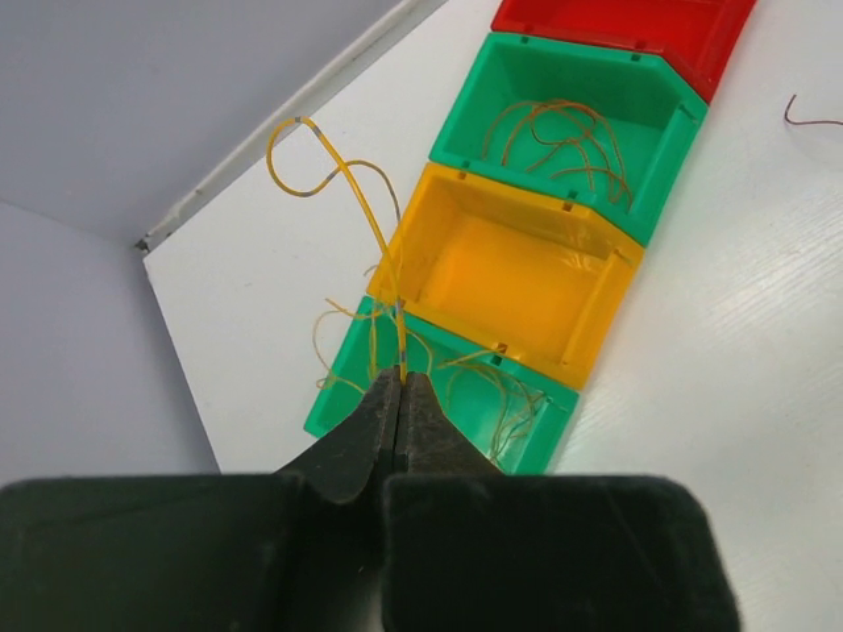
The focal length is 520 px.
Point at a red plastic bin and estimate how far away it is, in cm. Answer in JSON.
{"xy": [694, 33], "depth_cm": 43.3}
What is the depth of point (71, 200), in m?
0.57
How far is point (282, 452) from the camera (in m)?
0.51
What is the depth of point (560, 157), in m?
0.46
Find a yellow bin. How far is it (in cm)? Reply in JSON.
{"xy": [519, 270], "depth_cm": 45.2}
